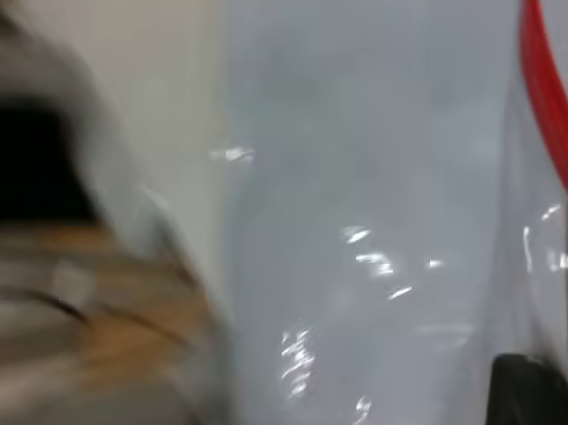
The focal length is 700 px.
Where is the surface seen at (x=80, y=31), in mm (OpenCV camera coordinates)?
(-116, -104, 405)

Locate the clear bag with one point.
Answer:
[374, 219]

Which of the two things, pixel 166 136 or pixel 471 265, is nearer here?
pixel 471 265

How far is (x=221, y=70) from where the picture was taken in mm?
300

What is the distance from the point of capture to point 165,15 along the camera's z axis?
0.335 meters

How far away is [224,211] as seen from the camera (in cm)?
30.0

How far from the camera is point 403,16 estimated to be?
0.729 feet

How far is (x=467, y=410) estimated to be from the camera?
218mm

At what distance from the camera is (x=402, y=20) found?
223 millimetres

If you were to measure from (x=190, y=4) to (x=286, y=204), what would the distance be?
0.367ft

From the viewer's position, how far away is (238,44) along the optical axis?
11.44 inches

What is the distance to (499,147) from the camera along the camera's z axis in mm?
203

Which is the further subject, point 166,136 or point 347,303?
point 166,136

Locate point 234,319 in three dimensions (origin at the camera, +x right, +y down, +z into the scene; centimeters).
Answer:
(-2.1, 4.6, 30.0)

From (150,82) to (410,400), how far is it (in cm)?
19.9

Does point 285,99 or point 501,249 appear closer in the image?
point 501,249

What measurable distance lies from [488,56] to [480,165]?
3.1 cm

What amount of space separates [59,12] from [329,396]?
0.293 metres
